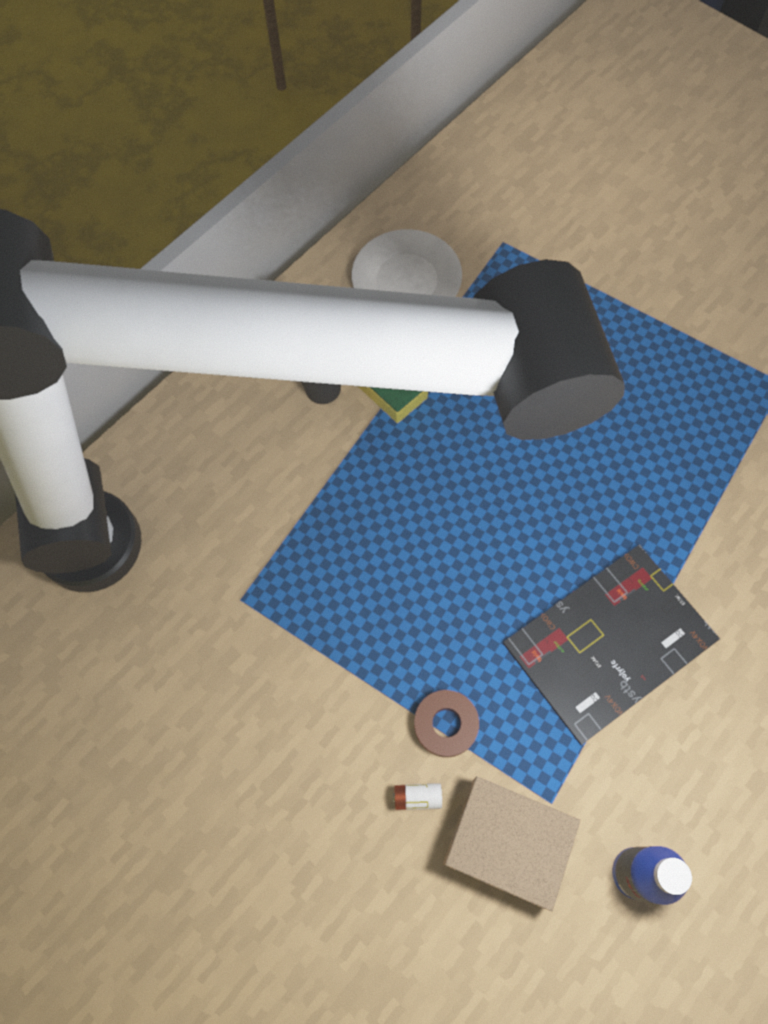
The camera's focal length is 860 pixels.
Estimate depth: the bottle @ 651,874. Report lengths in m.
0.803 m
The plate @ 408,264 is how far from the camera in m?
1.194 m
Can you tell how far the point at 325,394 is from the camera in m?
1.092 m
